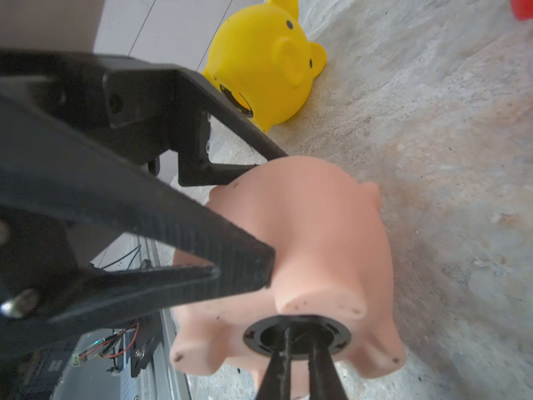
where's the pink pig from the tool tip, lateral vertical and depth 2 millimeters to the left, then 53 millimeters up, then 16 millimeters forward
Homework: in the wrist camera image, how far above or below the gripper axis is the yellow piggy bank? 108 millimeters up
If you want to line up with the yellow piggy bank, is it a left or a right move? left
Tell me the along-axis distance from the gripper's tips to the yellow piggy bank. roughly 185 millimeters
